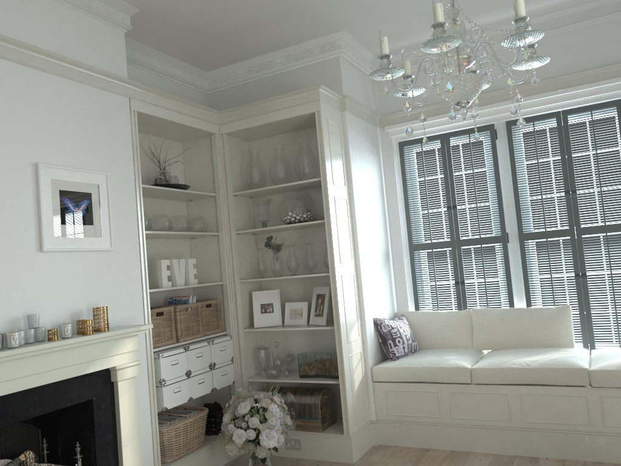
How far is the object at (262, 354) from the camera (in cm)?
453.5
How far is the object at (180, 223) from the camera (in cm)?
424.7
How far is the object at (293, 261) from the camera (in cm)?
445.3
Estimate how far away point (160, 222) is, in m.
3.987
